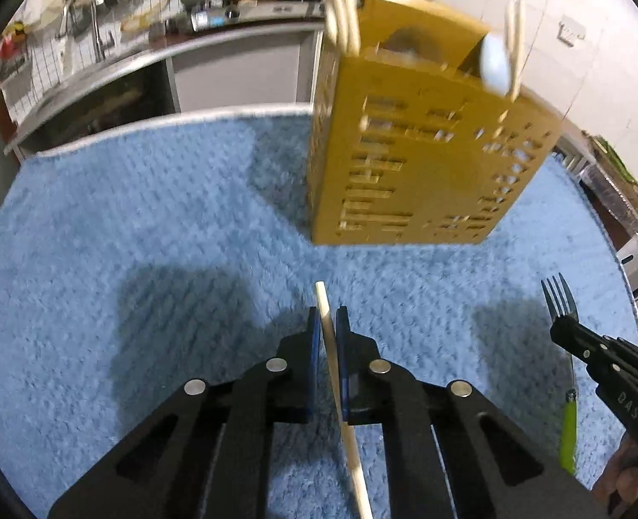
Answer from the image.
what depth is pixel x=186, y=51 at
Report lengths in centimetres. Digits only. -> 53.8
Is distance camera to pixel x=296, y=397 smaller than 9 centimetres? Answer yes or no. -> yes
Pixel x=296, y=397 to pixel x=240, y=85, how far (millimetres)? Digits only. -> 1060
